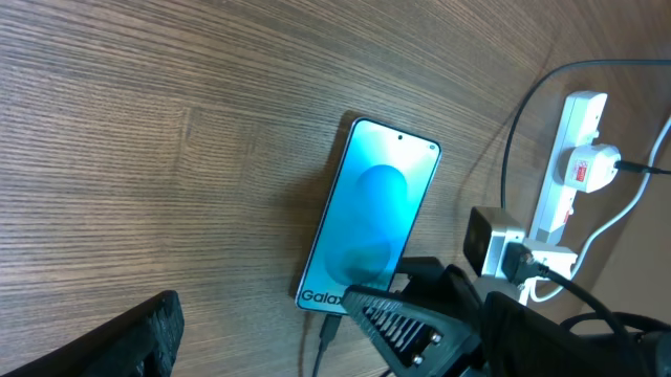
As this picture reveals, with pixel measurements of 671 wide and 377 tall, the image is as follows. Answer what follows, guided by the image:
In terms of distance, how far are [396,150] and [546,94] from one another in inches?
8.99

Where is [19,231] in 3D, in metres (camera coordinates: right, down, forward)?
(-0.138, 0.018, 0.146)

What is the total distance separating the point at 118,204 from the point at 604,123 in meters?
0.58

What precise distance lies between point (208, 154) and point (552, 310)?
0.72 m

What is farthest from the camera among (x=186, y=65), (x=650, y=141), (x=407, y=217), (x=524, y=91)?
(x=650, y=141)

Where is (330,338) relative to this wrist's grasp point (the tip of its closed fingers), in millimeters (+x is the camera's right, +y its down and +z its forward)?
(-3, 92, 190)

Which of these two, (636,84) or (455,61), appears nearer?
(455,61)

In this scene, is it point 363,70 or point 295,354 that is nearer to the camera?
point 363,70

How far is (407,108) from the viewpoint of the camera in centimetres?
24.9

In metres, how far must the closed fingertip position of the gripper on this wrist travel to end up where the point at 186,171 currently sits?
0.12

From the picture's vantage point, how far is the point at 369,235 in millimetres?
244

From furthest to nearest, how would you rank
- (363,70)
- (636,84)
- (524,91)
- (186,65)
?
(636,84) > (524,91) > (363,70) > (186,65)

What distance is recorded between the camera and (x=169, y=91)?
0.524ft

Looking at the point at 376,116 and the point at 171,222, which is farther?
the point at 376,116

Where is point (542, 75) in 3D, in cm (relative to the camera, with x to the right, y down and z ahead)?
(20.7, -11.4, 33.8)

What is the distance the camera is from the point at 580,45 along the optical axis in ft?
1.18

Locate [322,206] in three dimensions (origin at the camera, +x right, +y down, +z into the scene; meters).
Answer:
(-0.009, 0.012, 0.237)

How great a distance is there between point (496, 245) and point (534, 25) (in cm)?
21.3

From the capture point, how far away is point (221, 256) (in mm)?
206

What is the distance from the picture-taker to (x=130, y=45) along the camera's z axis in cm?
14.6

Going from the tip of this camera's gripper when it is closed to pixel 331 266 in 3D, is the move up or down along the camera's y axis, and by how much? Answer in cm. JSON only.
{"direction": "down", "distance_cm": 2.1}

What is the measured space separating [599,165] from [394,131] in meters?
0.28

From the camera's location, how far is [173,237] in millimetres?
185

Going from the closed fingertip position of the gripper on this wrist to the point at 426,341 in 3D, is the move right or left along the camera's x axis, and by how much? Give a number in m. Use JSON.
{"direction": "right", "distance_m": 0.059}

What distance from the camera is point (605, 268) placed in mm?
782

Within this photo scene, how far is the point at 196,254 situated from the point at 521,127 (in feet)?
1.08

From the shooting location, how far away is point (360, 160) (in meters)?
0.23
